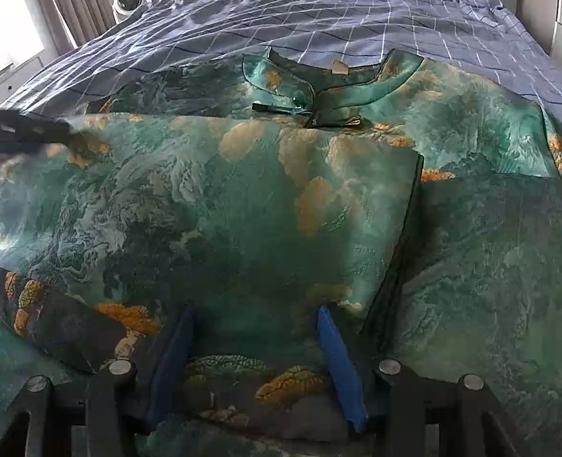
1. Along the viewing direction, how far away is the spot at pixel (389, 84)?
0.200 m
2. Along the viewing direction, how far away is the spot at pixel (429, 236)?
0.117 m
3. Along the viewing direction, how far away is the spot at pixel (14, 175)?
0.146 m
